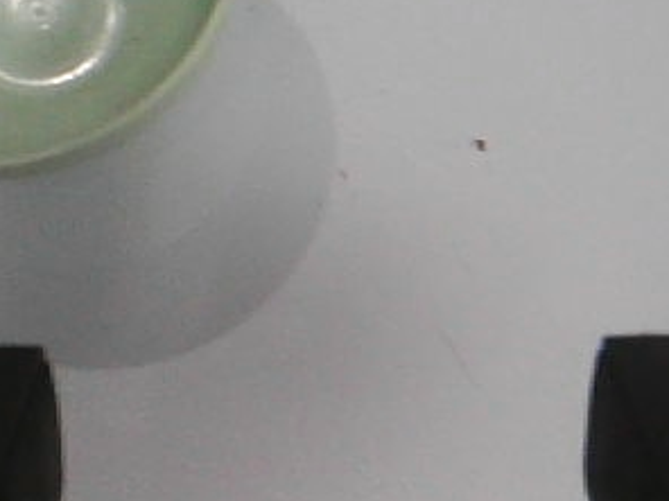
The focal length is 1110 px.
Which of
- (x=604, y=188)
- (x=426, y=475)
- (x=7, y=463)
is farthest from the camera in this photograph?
(x=604, y=188)

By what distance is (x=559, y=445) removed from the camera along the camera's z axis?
32.2 centimetres

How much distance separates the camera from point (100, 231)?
33.4cm

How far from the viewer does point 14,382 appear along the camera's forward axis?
4.11 inches

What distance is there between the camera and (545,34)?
0.353 metres

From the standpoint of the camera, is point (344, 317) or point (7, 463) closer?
point (7, 463)

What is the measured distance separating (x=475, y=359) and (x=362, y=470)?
4.5cm

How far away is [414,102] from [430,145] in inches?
0.59

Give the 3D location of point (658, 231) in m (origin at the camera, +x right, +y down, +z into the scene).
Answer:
(0.097, -0.006, 0.338)

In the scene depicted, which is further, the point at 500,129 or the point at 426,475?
the point at 500,129

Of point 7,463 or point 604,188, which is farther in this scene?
point 604,188

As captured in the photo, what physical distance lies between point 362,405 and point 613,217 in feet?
0.308

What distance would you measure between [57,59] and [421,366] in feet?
0.487

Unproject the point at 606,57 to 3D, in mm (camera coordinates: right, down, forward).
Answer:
(86, -61, 351)

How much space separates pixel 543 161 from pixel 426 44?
0.172ft

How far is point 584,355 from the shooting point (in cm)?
32.9

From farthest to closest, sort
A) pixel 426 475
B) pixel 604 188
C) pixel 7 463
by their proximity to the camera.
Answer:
pixel 604 188, pixel 426 475, pixel 7 463

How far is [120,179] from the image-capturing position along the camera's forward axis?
33.9 centimetres

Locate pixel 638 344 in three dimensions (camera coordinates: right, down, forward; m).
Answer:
(0.030, 0.009, 0.112)

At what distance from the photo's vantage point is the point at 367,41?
0.351m

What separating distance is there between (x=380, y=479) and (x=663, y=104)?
0.143 metres

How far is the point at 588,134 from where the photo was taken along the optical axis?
345mm

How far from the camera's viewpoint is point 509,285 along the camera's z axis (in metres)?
0.333
